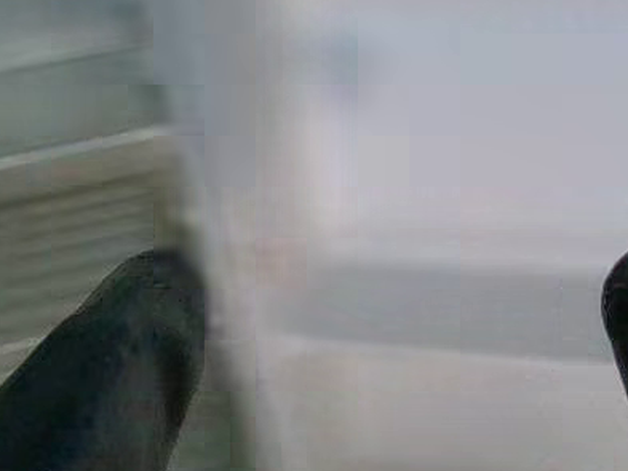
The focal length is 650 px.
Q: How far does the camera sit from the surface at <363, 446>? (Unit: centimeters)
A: 45.1
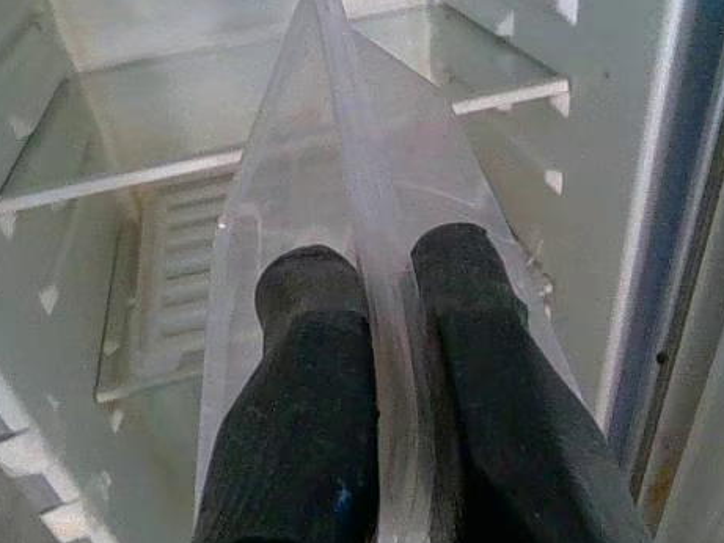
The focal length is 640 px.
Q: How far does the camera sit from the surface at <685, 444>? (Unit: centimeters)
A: 42.5
